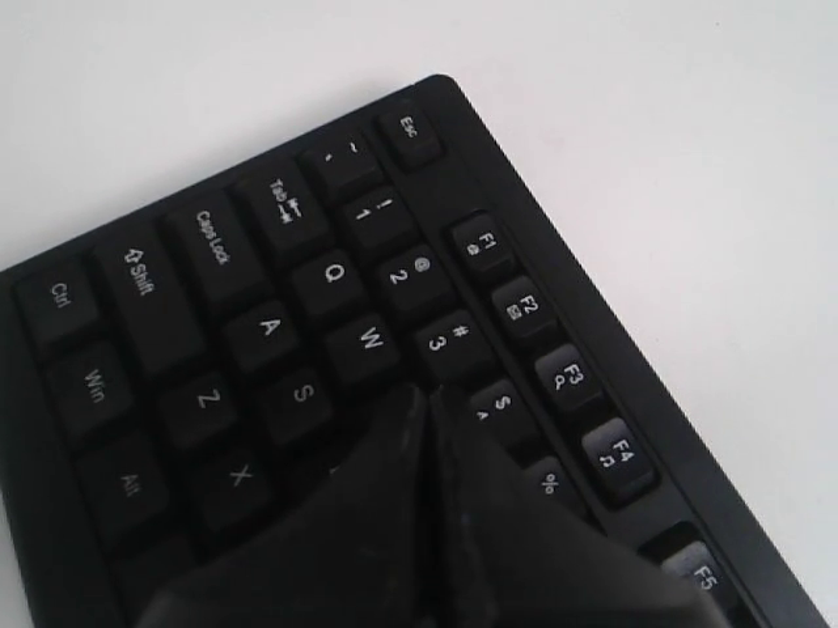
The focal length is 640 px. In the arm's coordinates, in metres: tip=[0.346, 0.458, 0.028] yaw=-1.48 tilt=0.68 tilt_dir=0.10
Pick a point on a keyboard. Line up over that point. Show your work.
Keyboard: at (261, 268)
Where the gripper would land: (420, 479)
Gap right in the picture ~ -0.040 m
Gap up in the picture ~ 0.048 m
Picture right, in the arm's axes = (cos(yaw), sin(yaw)) = (cos(-1.48), sin(-1.48)) = (0.091, -0.996)
Picture up, in the arm's axes = (-sin(yaw), cos(yaw)) = (0.996, 0.091)
Move = gap right * picture right + gap up * picture up = -0.040 * (0.091, -0.996) + 0.048 * (0.996, 0.091) = (0.044, 0.044) m
Goal = tip + move = (0.346, 0.458) + (0.044, 0.044) = (0.390, 0.502) m
Distance to move = sqrt(0.044**2 + 0.044**2) = 0.062 m
Lined up already (within 0.02 m)? 0.062 >= 0.02, so no
